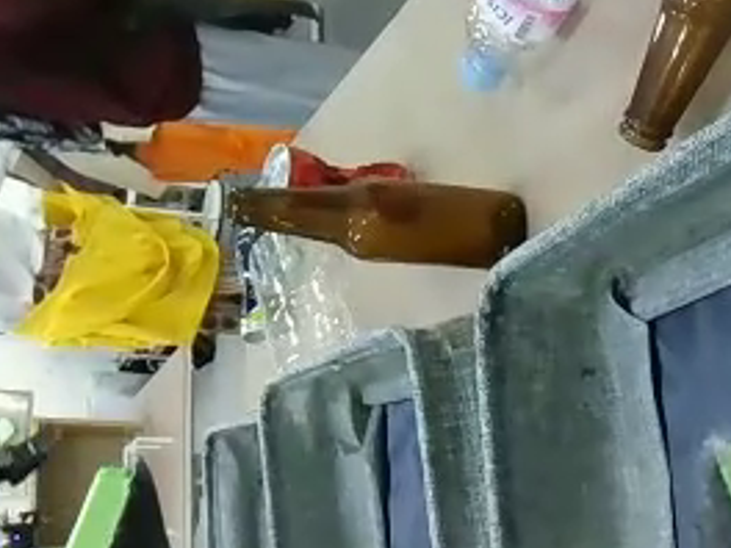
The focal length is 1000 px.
(1) What's the range from the camera to pixel (389, 408)? [cm] Roughly is fine. Answer in a sentence.
Solution: Pixel (389, 408) sits about 82 centimeters away.
(2) What's the range from the camera to pixel (386, 59)? [cm] Roughly is fine. Answer in a sentence.
Solution: Pixel (386, 59) sits about 92 centimeters away.
(3) What's the range from the camera to pixel (31, 26)? [cm] Roughly is fine. Answer in a sentence.
Solution: Pixel (31, 26) sits about 207 centimeters away.
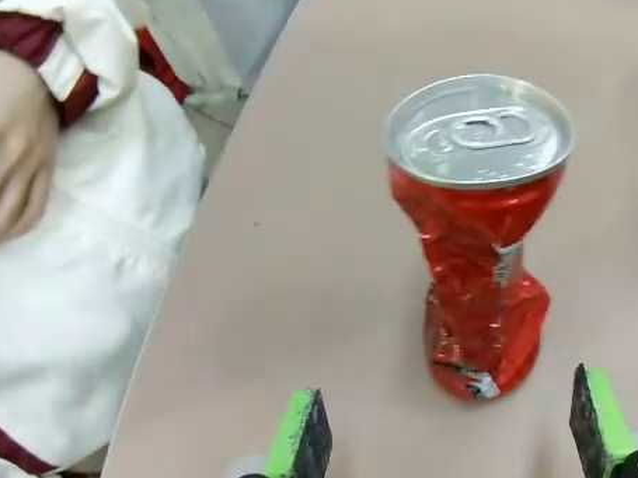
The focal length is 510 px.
(4) What's the range from the camera to pixel (201, 96)? [cm] Roughly is fine. Answer in a sentence.
Solution: Pixel (201, 96) sits about 193 centimeters away.
(5) What's the range from the camera to pixel (146, 355)? [cm] Roughly is fine. Answer in a sentence.
Solution: Pixel (146, 355) sits about 27 centimeters away.
(6) What's the range from the camera to pixel (621, 251)? [cm] Roughly is fine. Answer in a sentence.
Solution: Pixel (621, 251) sits about 22 centimeters away.
